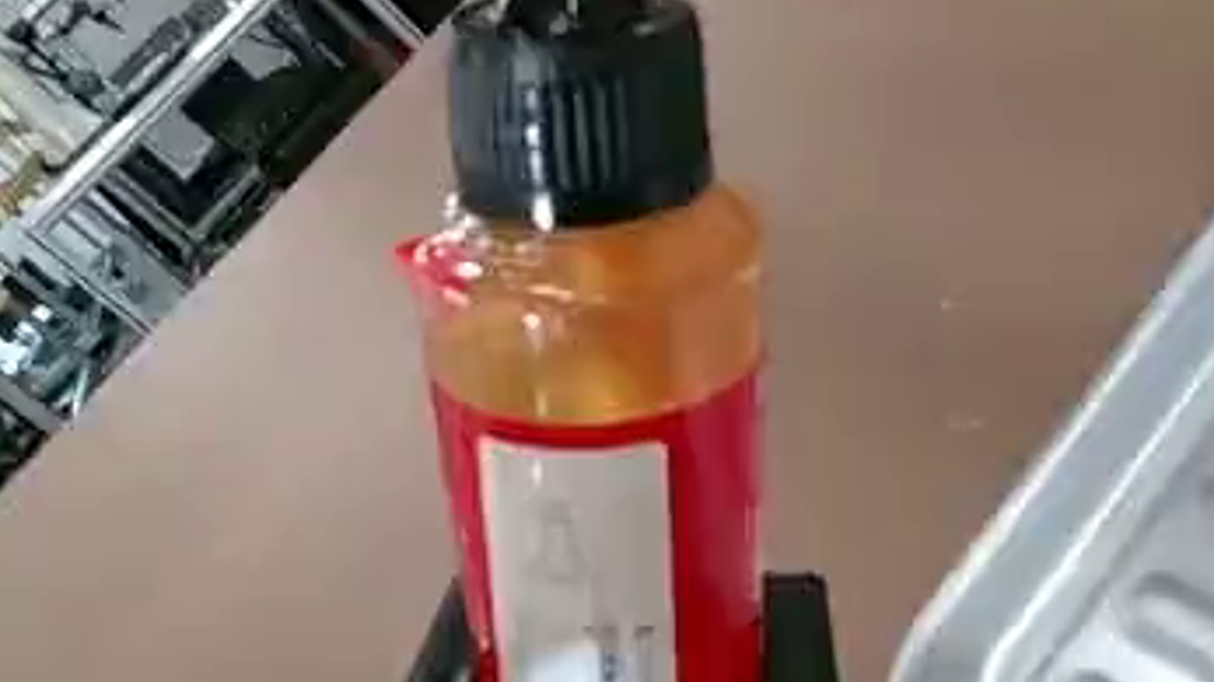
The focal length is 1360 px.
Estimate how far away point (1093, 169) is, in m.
0.331
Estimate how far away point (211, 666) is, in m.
0.502
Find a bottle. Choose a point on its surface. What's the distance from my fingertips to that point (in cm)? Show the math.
Where the fingertips would meet: at (647, 631), depth: about 15.6 cm
Bottle: at (589, 274), depth: about 10.8 cm
Forward = object depth - fingertip depth = 10.8 - 15.6 = -4.8 cm
Right of the fingertips: about -0.2 cm
Down from the fingertips: about -4.5 cm
Total distance = sqrt(forward^2 + right^2 + down^2) = sqrt((-4.8)^2 + (-0.2)^2 + (-4.5)^2) = 6.6 cm
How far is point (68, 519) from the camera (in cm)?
84.8
